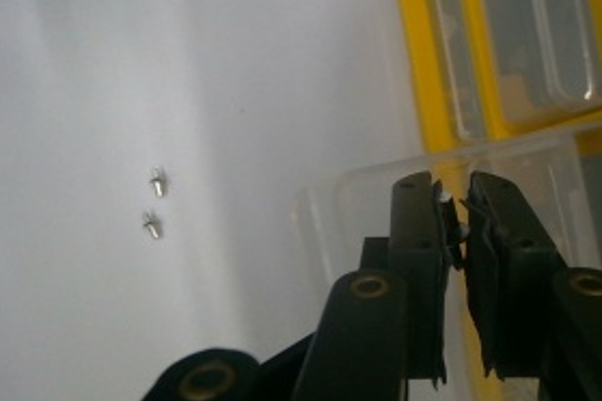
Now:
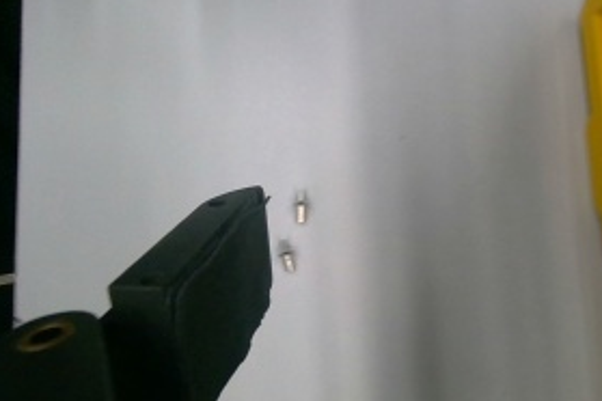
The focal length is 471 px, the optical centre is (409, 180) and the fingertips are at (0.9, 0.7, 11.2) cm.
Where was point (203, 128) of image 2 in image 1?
[59, 126]
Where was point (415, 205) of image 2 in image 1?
[260, 167]
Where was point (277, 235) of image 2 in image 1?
[139, 209]
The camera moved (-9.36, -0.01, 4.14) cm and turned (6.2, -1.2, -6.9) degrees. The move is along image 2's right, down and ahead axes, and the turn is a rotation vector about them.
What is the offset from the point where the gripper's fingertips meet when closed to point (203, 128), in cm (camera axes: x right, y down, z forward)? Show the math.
Match in image 1: (59, 126)
Lens distortion: small
Corrected for the turn = (59, 126) rotated by (-6.2, 1.2, 6.9) degrees = (84, 138)
Shift in x = 84 - 203 = -119 px
Pixels from centre = 84 - 409 = -325 px
Depth = (focal length * move right - pixels from centre * move ahead) / shift = (471 * (-9.36) - (-325) * 4.14) / (-119) = (-4408.56 - (-1345.5)) / (-119) = -3063.06 / (-119) = 25.7 cm
Right of the camera = (x - centre x) * depth / focal length = (203 - 409) * 25.7 / 471 = -11.2 cm
Down from the camera = (y - centre y) * depth / focal length = (128 - 180) * 25.7 / 471 = -2.8 cm
From the fingertips = (right, down, depth) - fingertips = (-11.2, -2.8, 25.7) - (0.9, 0.7, 11.2) = (-12.1, -3.5, 14.5) cm
Between the fingers? no
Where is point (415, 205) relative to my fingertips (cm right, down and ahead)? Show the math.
Match in image 1: (260, 167)
Lens distortion: small
Corrected for the turn = (260, 167) rotated by (-6.2, 1.2, 6.9) degrees = (270, 201)
Shift in x = 270 - 415 = -145 px
Pixels from centre = 270 - 409 = -139 px
Depth = (focal length * move right - pixels from centre * move ahead) / shift = (471 * (-9.36) - (-139) * 4.14) / (-145) = (-4408.56 - (-575.46)) / (-145) = -3833.1 / (-145) = 26.4 cm
Right of the camera = (x - centre x) * depth / focal length = (415 - 409) * 26.4 / 471 = 0.3 cm
Down from the camera = (y - centre y) * depth / focal length = (205 - 180) * 26.4 / 471 = 1.4 cm
From the fingertips = (right, down, depth) - fingertips = (0.3, 1.4, 26.4) - (0.9, 0.7, 11.2) = (-0.6, 0.7, 15.2) cm
Between the fingers? no
